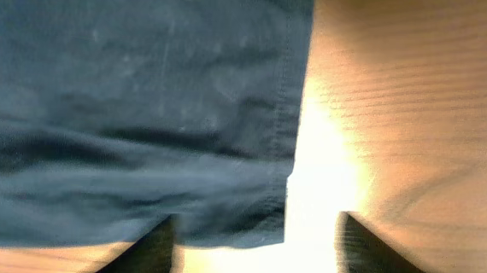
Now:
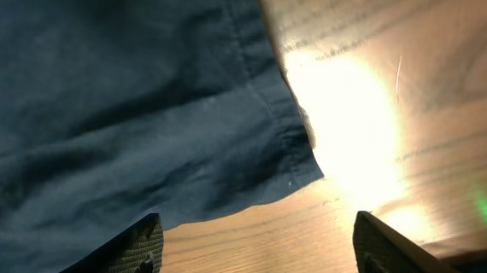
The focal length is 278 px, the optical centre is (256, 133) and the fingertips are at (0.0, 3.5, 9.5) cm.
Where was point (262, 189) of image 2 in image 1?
[240, 235]
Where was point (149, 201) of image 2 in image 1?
[136, 212]
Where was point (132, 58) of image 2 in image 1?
[192, 104]
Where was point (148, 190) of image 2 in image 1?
[138, 203]
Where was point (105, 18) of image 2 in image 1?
[190, 68]
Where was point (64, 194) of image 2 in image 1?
[61, 178]
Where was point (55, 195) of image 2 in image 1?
[53, 175]
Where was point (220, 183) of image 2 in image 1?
[204, 220]
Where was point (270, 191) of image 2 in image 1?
[245, 239]
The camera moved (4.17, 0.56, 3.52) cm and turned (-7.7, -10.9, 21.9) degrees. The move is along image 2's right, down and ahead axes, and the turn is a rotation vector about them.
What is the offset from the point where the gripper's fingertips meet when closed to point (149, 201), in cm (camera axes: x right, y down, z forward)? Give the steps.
Match in image 1: (136, 212)
Lens distortion: small
With the camera's turn undone = (136, 212) rotated by (7.7, 10.9, -21.9) degrees = (224, 197)
Shift in x = 224 - 149 = 75 px
Pixels from centre = 224 - 256 = -32 px
Depth = (focal length * move right - pixels from centre * move ahead) / shift = (278 * 4.17 - (-32) * 3.52) / 75 = (1159.26 - (-112.64)) / 75 = 1271.9 / 75 = 17.0 cm
Right of the camera = (x - centre x) * depth / focal length = (149 - 256) * 17.0 / 278 = -6.5 cm
Down from the camera = (y - centre y) * depth / focal length = (201 - 133) * 17.0 / 278 = 4.2 cm
From the fingertips = (right, down, depth) - fingertips = (-6.5, 4.2, 17.0) - (0.0, 3.5, 9.5) = (-6.5, 0.7, 7.5) cm
Between the fingers? no
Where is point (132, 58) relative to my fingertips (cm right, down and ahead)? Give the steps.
Match in image 1: (192, 104)
Lens distortion: small
With the camera's turn undone = (192, 104) rotated by (7.7, 10.9, -21.9) degrees = (231, 84)
Shift in x = 231 - 132 = 99 px
Pixels from centre = 231 - 256 = -25 px
Depth = (focal length * move right - pixels from centre * move ahead) / shift = (278 * 4.17 - (-25) * 3.52) / 99 = (1159.26 - (-88)) / 99 = 1247.26 / 99 = 12.6 cm
Right of the camera = (x - centre x) * depth / focal length = (132 - 256) * 12.6 / 278 = -5.6 cm
Down from the camera = (y - centre y) * depth / focal length = (58 - 133) * 12.6 / 278 = -3.4 cm
From the fingertips = (right, down, depth) - fingertips = (-5.6, -3.4, 12.6) - (0.0, 3.5, 9.5) = (-5.6, -6.9, 3.1) cm
Between the fingers? no
